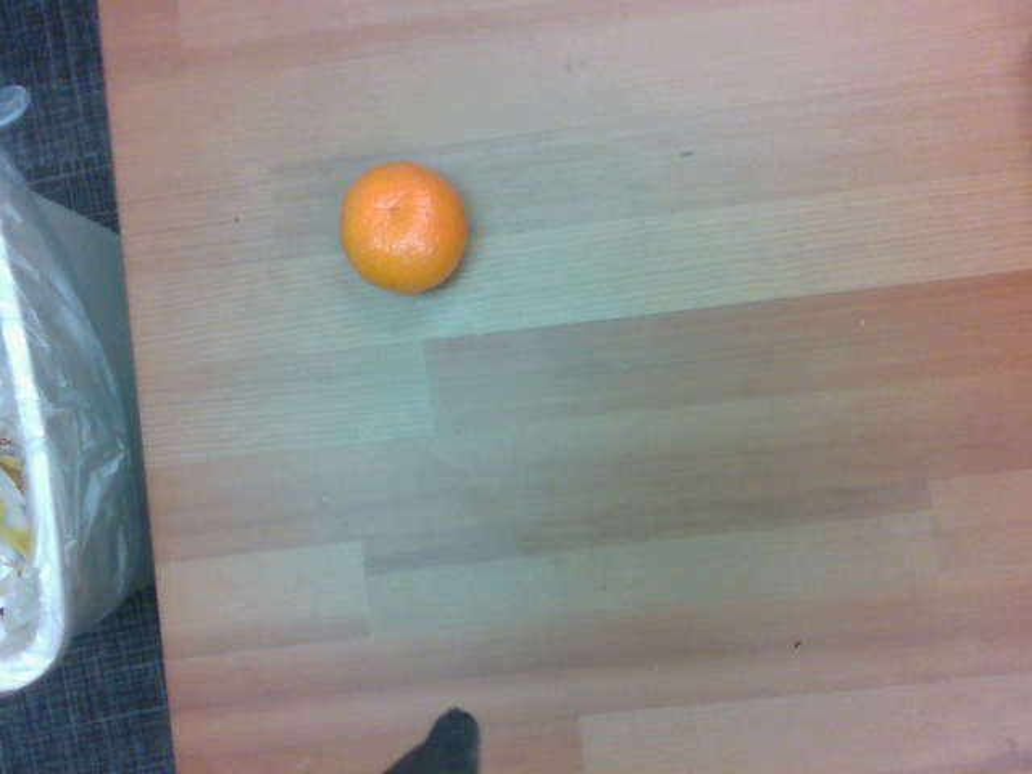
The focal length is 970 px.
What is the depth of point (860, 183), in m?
0.424
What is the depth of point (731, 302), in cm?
42.4
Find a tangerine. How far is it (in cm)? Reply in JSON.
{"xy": [405, 229], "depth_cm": 39.0}
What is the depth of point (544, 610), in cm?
41.9
